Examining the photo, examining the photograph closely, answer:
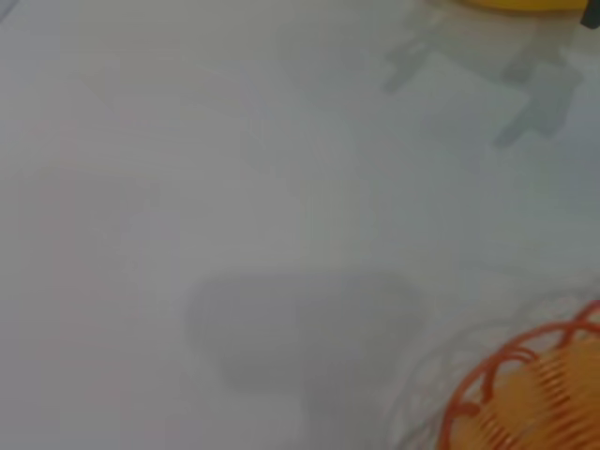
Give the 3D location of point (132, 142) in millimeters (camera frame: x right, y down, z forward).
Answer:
(-98, -52, 350)

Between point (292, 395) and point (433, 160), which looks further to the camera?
point (433, 160)

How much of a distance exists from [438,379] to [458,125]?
15.0 centimetres

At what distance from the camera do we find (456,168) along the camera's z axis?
12.24 inches

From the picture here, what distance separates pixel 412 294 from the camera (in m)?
0.273

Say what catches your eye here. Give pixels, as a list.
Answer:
- banana (526,5)
- basket (530,394)

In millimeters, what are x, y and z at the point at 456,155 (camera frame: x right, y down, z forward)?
(89, -40, 316)

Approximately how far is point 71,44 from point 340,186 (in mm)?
232

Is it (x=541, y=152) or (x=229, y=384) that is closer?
(x=229, y=384)

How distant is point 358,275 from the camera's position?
282 millimetres

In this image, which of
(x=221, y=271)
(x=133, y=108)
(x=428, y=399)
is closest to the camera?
(x=428, y=399)

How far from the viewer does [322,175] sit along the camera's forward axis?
12.55 inches

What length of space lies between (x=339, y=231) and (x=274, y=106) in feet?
0.332

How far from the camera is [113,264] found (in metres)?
0.302

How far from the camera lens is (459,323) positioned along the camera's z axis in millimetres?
263

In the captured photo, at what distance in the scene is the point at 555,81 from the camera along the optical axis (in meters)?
0.337

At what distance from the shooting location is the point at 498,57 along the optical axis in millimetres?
353

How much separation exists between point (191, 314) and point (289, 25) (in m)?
0.218
